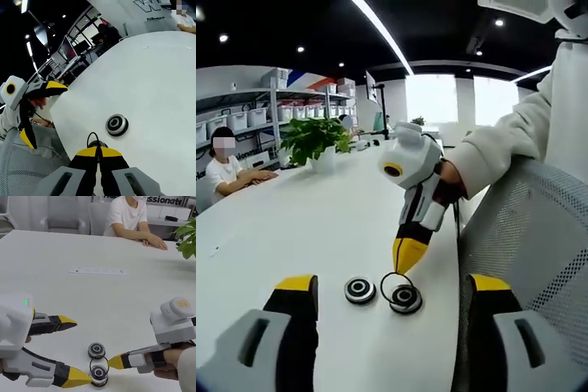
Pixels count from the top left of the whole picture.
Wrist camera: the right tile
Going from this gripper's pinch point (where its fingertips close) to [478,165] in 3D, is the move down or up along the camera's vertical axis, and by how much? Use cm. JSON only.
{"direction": "up", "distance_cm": 10.6}

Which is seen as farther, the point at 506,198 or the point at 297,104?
the point at 297,104

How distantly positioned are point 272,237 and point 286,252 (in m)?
0.088

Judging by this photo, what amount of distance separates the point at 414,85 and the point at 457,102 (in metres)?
1.505

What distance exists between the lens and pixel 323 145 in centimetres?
75.0

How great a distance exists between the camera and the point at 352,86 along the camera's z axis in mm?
3938

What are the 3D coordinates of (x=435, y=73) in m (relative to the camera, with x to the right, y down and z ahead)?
(1.328, -3.969, 4.382)

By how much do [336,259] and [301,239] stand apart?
0.400ft

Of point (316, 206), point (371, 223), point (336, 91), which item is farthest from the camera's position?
point (336, 91)

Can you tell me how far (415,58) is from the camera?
352.4 centimetres

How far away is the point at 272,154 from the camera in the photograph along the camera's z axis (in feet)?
7.660

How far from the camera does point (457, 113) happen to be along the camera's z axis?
15.615 feet

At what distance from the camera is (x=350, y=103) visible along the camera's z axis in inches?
168.51

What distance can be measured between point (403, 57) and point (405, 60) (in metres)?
0.233

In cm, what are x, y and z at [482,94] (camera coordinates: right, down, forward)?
(285.6, -327.3, 427.9)

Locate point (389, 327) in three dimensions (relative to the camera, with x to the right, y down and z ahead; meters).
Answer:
(-0.005, 0.161, 0.167)

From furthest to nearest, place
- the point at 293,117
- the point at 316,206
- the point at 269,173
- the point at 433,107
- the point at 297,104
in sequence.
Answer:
the point at 433,107 > the point at 297,104 > the point at 293,117 > the point at 269,173 > the point at 316,206

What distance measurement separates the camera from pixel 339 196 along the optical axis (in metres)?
0.540

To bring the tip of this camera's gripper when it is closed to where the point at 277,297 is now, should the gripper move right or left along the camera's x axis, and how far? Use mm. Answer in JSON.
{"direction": "left", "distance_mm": 72}

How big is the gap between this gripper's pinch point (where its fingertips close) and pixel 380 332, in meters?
0.116

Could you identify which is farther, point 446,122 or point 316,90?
point 446,122

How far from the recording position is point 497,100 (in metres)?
4.176

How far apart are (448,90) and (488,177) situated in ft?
18.693

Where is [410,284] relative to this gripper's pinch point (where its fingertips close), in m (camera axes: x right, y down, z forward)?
(0.018, 0.068, 0.114)

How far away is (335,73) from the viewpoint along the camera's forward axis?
376.8cm

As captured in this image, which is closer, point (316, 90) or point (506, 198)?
point (506, 198)

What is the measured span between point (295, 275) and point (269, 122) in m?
2.732
